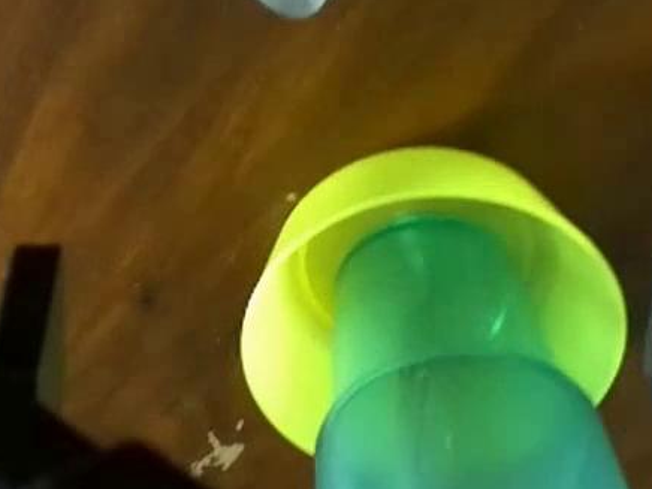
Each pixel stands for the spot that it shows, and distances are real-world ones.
[request] Checking: how far is point (47,193) from point (268,468)?
[reply] Around 15.4 cm
[request] Determine whether point (9,486) is positioned farther from the camera than point (100,331). (yes/no)
[reply] No
[request] From the camera, how far is point (135,343)?
[reply] Around 41.9 cm
[request] Which object has the greater depth, point (268,468) or point (304,403)?
[reply] Point (268,468)
